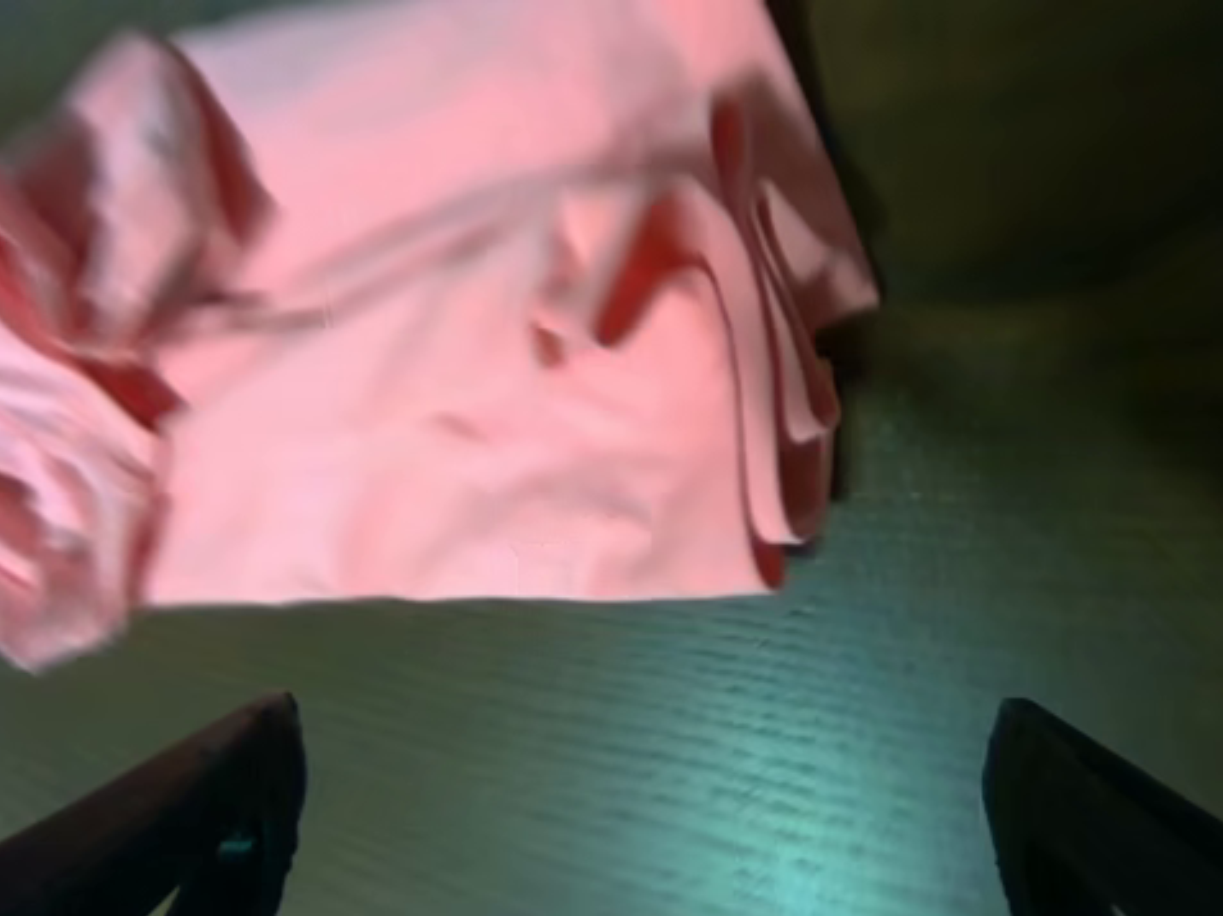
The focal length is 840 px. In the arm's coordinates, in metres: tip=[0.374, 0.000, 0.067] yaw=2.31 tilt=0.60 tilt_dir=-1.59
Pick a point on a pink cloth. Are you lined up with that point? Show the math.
Pink cloth: at (403, 268)
Going straight down, the gripper lands at: (826, 619)
Offset right in the picture ≈ -0.100 m
Offset up in the picture ≈ 0.077 m
Picture right, in the arm's axes = (cos(yaw), sin(yaw)) = (cos(2.31), sin(2.31)) = (-0.674, 0.739)
Picture up, in the arm's axes = (-sin(yaw), cos(yaw)) = (-0.739, -0.674)
Move = offset right · picture right + offset up · picture up = -0.100 · (-0.674, 0.739) + 0.077 · (-0.739, -0.674) = (0.010, -0.126) m
Goal = tip + move = (0.374, 0.000) + (0.010, -0.126) = (0.384, -0.126) m
Distance to move = √(0.010² + (-0.126)²) = 0.126 m
Lined up (within 0.02 m)? 0.126 ≥ 0.02, so no
